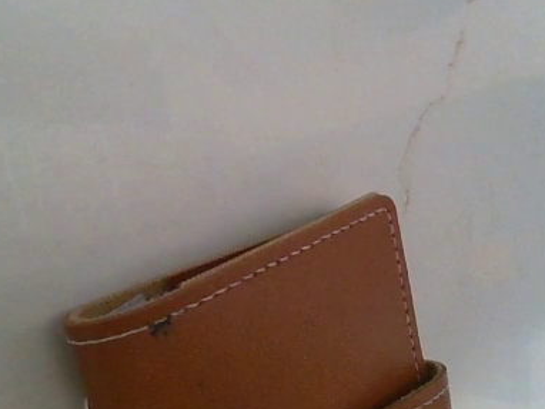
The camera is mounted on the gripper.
Question: The spot at (374, 33) or the spot at (29, 193): which one is farther away from the camera?
Answer: spot at (374, 33)

Question: The spot at (14, 54) or the spot at (472, 359): which one is farther away from the camera?
Answer: spot at (472, 359)

Question: The spot at (193, 178) or the spot at (360, 22): which one is farther away from the camera?
Answer: spot at (360, 22)

Question: What's the distance from my viewpoint to the spot at (224, 141) in inches?
Answer: 4.4

